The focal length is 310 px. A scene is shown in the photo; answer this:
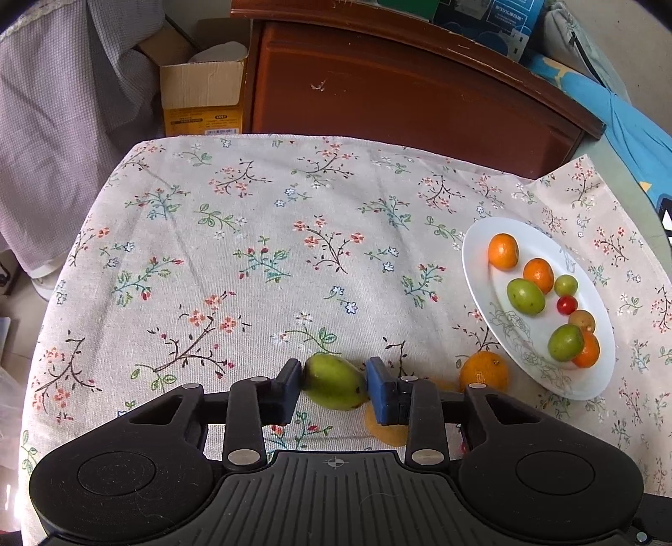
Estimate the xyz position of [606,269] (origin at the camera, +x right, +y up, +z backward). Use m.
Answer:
(0.362, 0.028, -0.304)

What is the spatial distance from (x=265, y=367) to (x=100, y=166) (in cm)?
39.6

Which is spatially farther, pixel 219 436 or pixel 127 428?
pixel 219 436

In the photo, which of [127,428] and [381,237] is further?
[381,237]

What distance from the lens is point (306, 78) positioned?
261 mm

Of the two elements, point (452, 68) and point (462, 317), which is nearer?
point (462, 317)

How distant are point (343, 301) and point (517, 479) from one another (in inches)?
6.54

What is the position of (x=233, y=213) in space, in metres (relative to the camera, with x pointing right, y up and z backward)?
(-0.082, 0.061, -0.236)

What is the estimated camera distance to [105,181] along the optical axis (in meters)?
0.346

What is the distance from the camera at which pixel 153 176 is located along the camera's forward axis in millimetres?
241

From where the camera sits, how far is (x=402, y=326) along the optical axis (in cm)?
20.3

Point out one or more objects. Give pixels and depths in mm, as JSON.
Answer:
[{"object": "green fruit", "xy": [333, 386], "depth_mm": 140}, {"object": "desk", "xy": [251, 261], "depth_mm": 213}]

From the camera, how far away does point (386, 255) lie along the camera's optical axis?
23.9 centimetres

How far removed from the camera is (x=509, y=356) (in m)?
0.208

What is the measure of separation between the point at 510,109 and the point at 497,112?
1.9cm

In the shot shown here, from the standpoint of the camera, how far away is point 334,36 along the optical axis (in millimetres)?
223

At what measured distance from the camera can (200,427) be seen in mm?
80

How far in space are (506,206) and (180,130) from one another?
484 mm
